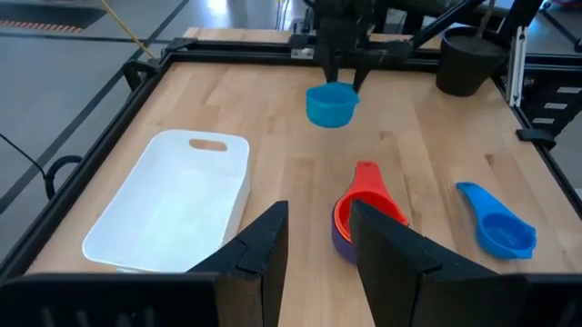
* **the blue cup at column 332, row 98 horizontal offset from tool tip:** 0.05 m to the right.
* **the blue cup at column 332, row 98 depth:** 0.43 m.
